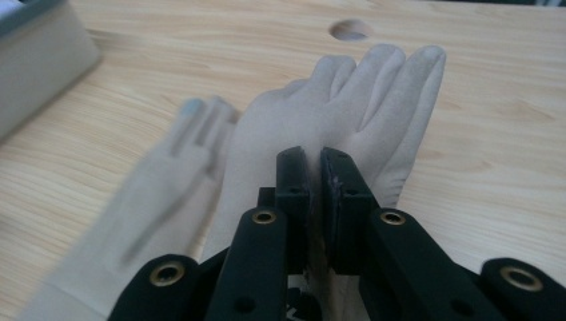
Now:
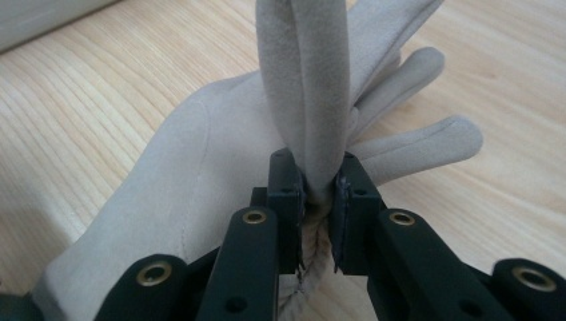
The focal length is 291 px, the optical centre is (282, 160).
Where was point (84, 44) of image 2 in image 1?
[18, 152]
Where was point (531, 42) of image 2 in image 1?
[307, 50]
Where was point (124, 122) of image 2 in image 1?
[63, 187]
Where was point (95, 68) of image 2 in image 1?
[31, 164]
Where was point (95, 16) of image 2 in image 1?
[19, 132]
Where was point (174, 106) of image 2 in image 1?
[94, 166]
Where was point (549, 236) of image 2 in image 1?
hidden
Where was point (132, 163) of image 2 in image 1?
[75, 208]
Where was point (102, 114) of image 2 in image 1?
[45, 189]
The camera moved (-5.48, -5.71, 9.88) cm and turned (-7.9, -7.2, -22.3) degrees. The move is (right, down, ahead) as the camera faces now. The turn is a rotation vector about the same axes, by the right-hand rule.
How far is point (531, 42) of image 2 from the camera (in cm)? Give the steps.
In image 1: (307, 50)
Lens distortion: small
Without the rotation = (307, 50) rotated by (7.9, 7.2, 22.3) degrees = (399, 26)
Disparity in x = 399 - 531 = -132 px
Pixels from centre = 399 - 282 = 117 px
Depth = (focal length * move right - pixels from centre * move ahead) / disparity = (291 * (-5.48) - 117 * 9.88) / (-132) = (-1594.68 - 1155.96) / (-132) = -2750.64 / (-132) = 20.8 cm
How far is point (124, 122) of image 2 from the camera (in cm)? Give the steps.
In image 1: (63, 187)
Lens distortion: small
Without the rotation = (63, 187) rotated by (7.9, 7.2, 22.3) degrees = (125, 74)
Disparity in y = 74 - 122 = -48 px
Pixels from centre = 74 - 160 = -86 px
Depth = (focal length * move down - pixels from centre * move ahead) / disparity = (291 * (-5.71) - (-86) * 9.88) / (-48) = (-1661.61 - (-849.68)) / (-48) = -811.93 / (-48) = 16.9 cm
